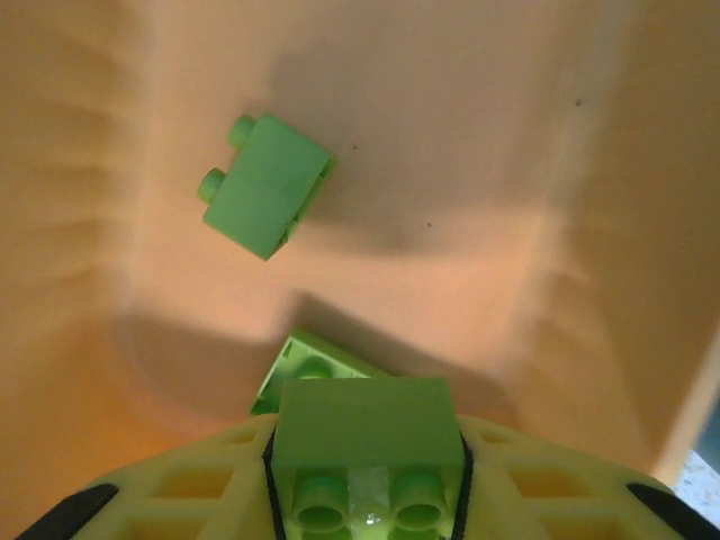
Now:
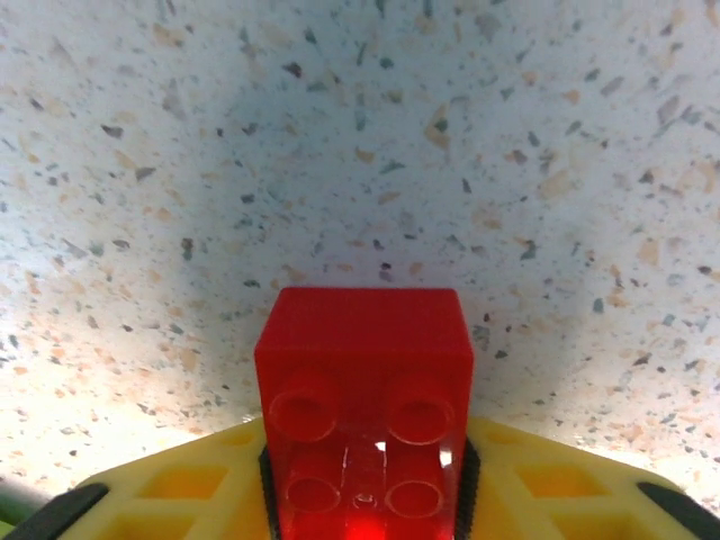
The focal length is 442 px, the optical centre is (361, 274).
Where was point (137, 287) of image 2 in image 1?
out of view
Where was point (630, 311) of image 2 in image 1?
out of view
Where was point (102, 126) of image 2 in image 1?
out of view
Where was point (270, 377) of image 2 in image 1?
moved
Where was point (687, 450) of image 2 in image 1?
out of view
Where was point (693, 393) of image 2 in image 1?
out of view
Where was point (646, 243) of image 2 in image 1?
out of view
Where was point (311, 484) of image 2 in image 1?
moved
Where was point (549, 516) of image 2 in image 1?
on the gripper
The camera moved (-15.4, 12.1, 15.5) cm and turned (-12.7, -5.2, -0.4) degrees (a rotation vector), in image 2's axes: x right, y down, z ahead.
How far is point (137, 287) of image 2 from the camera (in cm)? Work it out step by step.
Match in image 1: out of view, so can't triangulate
Depth ≈ 8.2 cm
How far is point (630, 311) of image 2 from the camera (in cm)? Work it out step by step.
Match in image 1: out of view, so can't triangulate
Depth ≈ 7.7 cm
